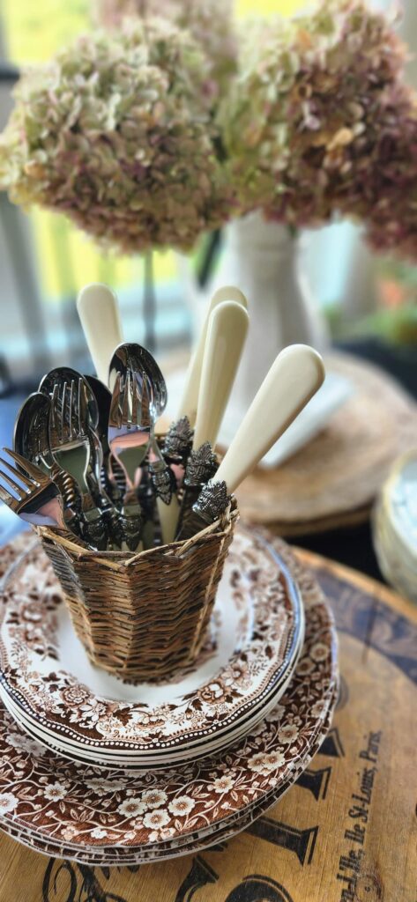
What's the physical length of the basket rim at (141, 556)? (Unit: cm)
about 10.3 cm
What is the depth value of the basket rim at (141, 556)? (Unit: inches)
about 16.7 in
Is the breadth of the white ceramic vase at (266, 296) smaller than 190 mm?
yep
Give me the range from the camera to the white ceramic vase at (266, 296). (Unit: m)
about 0.896 m
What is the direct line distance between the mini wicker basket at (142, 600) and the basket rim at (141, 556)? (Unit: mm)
about 45 mm
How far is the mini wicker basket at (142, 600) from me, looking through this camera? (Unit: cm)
about 45.8 cm
